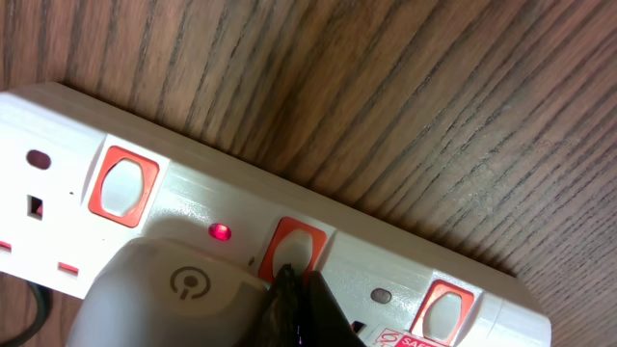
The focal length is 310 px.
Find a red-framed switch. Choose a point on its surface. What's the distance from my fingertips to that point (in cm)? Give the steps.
Where the fingertips would meet: pixel (305, 287), depth ≈ 9.5 cm
Red-framed switch: pixel (293, 253), depth ≈ 9.9 cm
Forward = object depth - fingertip depth = 9.9 - 9.5 = 0.4 cm
Right of the fingertips ≈ -0.4 cm
Down from the fingertips ≈ -0.9 cm
Straight-line distance = √(forward² + right² + down²) = √(0.4² + (-0.4)² + (-0.9)²) = 1.1 cm
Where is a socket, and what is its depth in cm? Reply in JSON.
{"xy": [387, 260], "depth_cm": 10.0}
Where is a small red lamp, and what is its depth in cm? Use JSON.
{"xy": [221, 232], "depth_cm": 9.7}
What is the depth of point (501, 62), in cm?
9.1
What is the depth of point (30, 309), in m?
0.15
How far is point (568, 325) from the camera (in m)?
0.13
